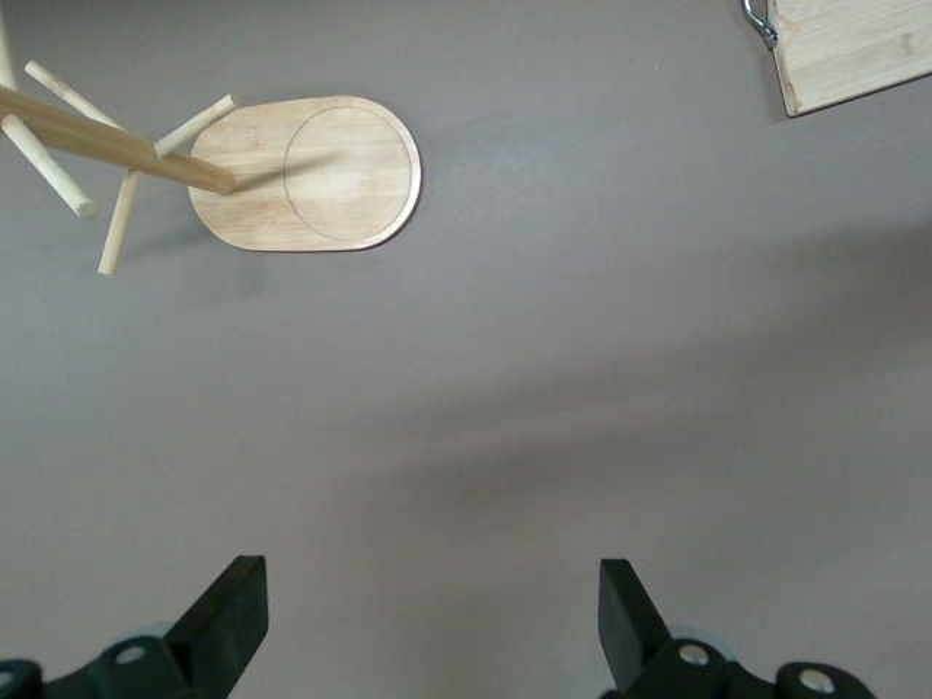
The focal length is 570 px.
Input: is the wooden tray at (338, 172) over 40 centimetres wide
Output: No.
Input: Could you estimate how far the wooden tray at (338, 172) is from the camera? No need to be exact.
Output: ~52 centimetres.
